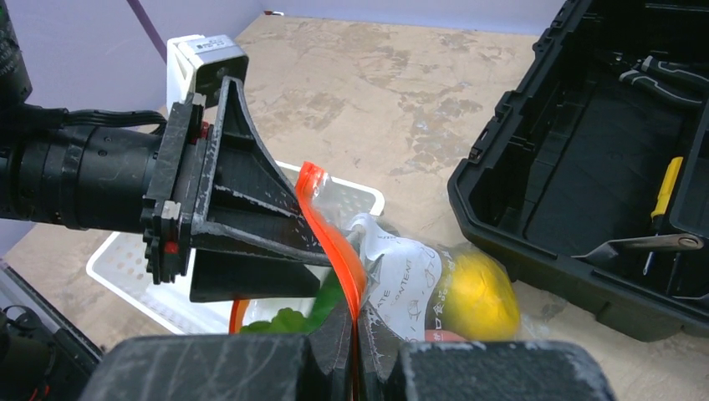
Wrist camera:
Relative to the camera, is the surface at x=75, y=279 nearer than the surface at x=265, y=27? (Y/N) Y
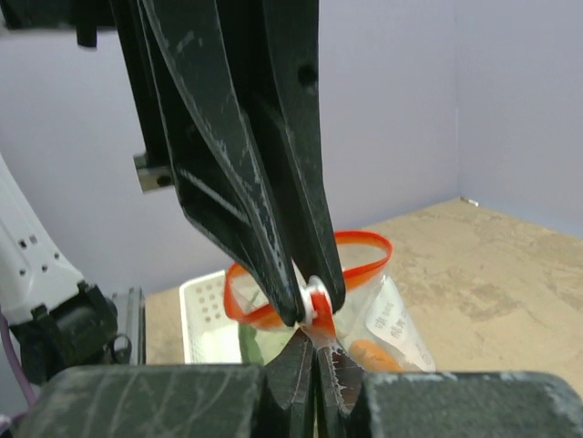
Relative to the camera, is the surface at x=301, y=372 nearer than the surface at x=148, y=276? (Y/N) Y
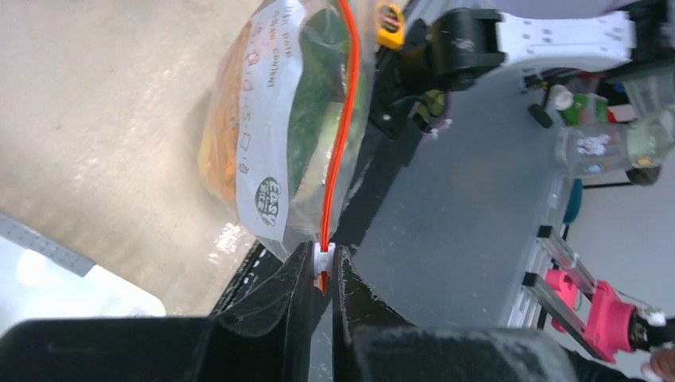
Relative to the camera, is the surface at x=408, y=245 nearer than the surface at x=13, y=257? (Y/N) N
